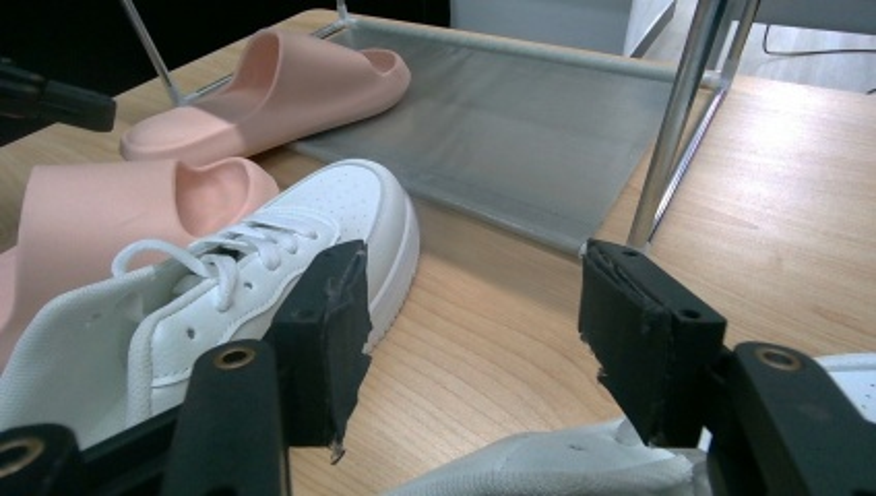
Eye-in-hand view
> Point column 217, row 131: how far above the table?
1.4 inches
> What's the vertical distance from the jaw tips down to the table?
4.9 inches
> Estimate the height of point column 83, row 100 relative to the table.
3.2 inches
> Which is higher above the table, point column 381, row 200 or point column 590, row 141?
point column 381, row 200
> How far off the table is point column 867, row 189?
0.0 inches
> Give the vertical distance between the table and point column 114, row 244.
2.1 inches
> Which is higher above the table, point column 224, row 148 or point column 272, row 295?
point column 272, row 295
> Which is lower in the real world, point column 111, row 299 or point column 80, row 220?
point column 80, row 220
